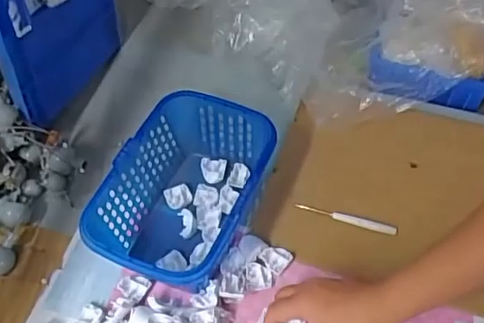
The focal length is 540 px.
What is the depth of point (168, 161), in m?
0.586
